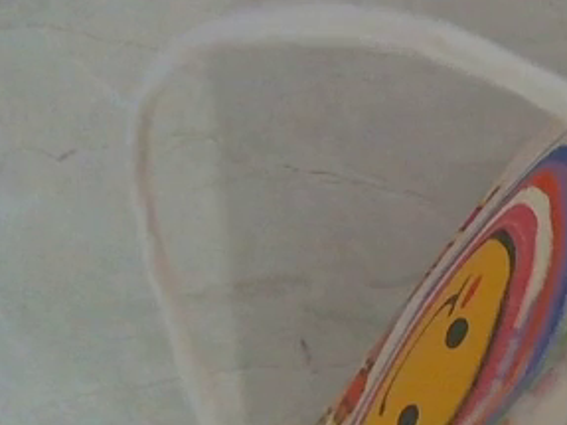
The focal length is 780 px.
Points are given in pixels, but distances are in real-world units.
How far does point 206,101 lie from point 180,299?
0.289 ft

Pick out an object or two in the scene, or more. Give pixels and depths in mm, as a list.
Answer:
- handle (384, 38): 351 mm

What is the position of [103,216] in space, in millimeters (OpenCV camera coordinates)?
(-77, 1, 357)

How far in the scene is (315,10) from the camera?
355mm

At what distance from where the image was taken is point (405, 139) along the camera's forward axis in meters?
0.347

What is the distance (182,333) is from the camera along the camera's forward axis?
35.0 centimetres

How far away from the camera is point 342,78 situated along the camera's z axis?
352 mm

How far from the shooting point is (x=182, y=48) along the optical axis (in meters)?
0.360

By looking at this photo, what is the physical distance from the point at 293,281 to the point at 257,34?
0.370 feet

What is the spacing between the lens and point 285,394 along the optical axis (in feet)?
1.127

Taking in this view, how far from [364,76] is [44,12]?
14.7 cm

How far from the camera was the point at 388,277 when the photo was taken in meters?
0.343

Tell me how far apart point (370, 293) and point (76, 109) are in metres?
0.154

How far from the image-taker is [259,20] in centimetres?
35.7

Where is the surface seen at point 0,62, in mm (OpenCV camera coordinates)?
(-124, -68, 367)
